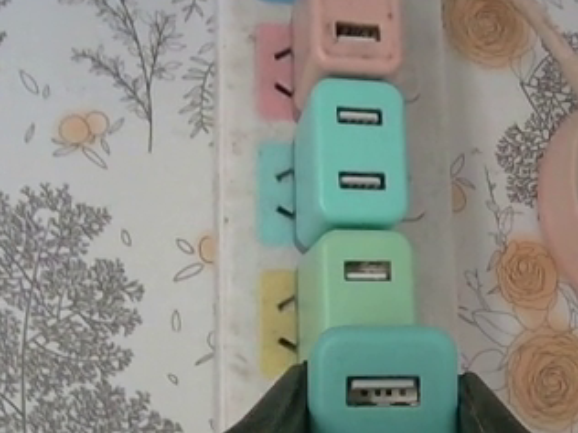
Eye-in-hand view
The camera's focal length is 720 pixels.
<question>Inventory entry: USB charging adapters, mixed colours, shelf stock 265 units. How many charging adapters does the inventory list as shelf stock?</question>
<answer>The inventory lists 265 units in shelf stock.</answer>
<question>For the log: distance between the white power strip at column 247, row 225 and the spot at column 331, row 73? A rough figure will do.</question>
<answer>57 mm</answer>
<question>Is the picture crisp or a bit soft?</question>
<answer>The picture is a bit soft and low in resolution, though the main shapes are still clear.</answer>
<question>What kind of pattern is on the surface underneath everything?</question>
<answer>It has a botanical print of line-drawn plants and orange flowers on a pale background.</answer>
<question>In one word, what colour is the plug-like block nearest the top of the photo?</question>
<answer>Pink</answer>
